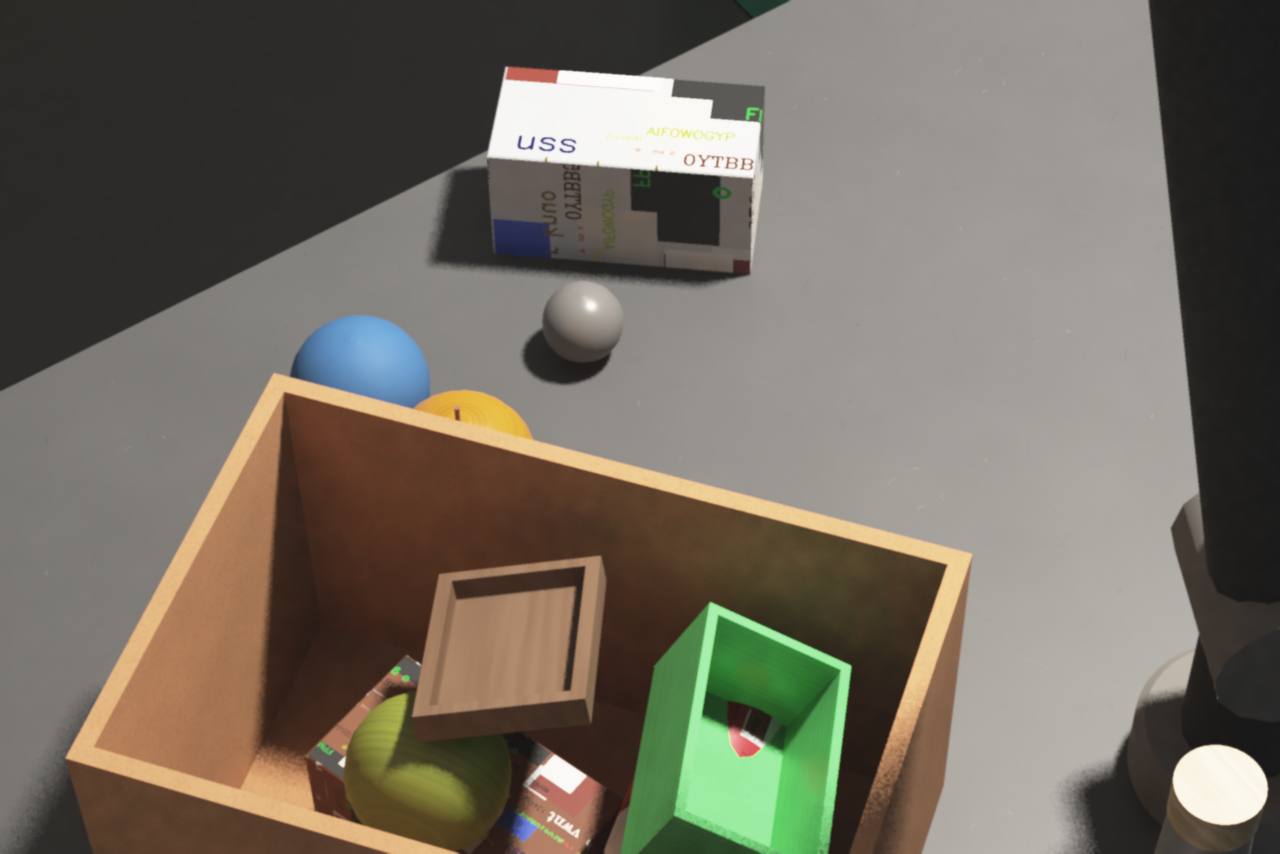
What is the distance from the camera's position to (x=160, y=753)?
121.5 cm

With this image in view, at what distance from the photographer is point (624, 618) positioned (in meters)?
1.295

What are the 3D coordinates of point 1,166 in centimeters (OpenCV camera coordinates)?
(-56.8, -23.2, 268.5)

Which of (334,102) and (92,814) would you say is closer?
(92,814)

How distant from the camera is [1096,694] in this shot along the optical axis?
1.356 meters

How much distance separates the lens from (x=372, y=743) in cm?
118.5

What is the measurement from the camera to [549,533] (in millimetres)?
1266

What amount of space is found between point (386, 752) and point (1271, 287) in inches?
15.31

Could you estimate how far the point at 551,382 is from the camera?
1.475m

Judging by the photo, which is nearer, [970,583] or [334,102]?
[970,583]

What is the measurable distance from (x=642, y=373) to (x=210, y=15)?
1432 millimetres

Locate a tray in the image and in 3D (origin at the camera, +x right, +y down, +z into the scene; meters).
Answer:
(511,650), at (-0.051, 0.089, 1.207)

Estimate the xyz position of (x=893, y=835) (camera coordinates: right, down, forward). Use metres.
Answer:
(0.098, 0.158, 1.168)

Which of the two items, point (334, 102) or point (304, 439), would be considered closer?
point (304, 439)

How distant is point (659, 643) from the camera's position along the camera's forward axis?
1301mm

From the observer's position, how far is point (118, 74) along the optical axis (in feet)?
9.046

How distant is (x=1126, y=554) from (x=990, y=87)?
312 millimetres

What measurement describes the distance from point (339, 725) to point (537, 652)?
11.0cm
